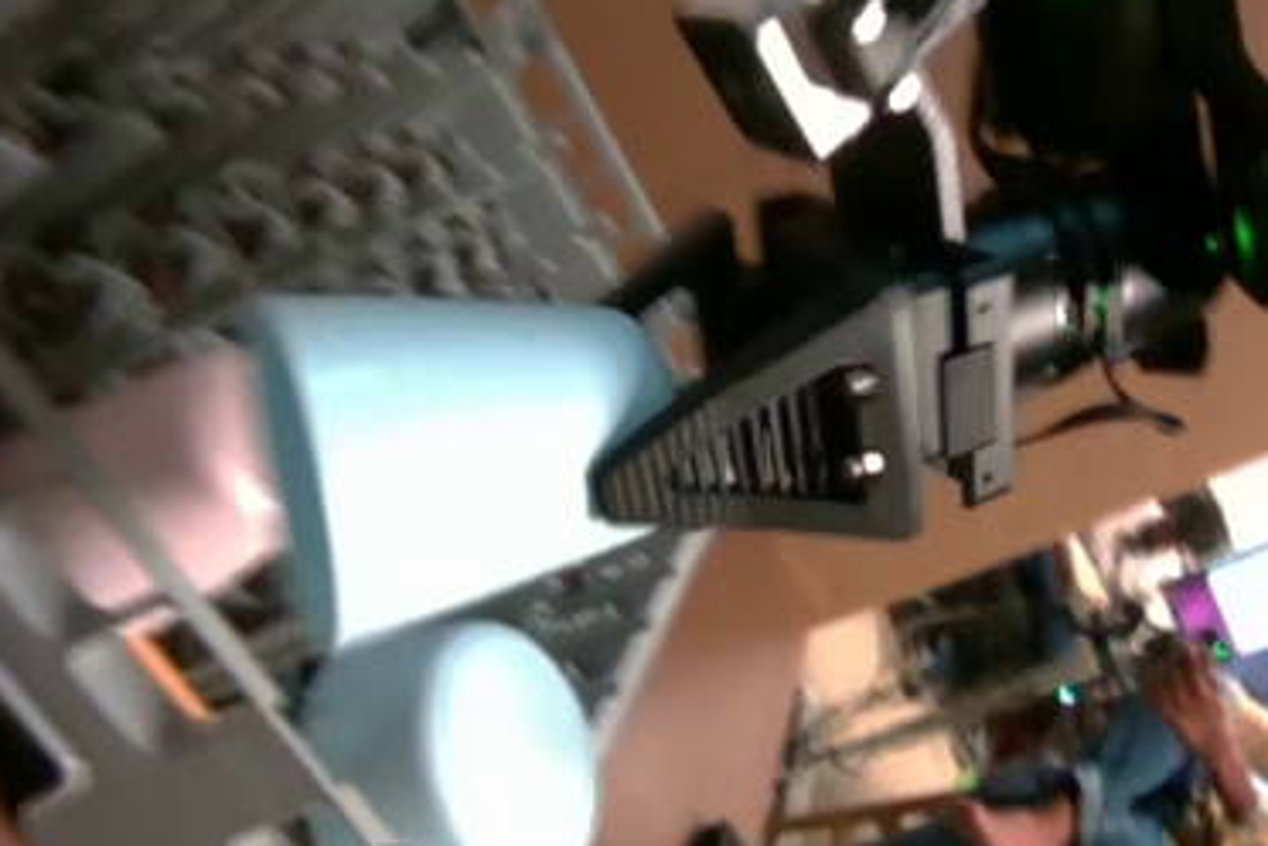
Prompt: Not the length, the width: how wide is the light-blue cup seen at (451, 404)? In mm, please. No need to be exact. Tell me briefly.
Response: Around 72 mm, I'd say.

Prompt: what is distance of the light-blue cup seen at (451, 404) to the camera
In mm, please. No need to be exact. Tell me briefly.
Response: The camera is 215 mm from the light-blue cup seen at (451, 404).

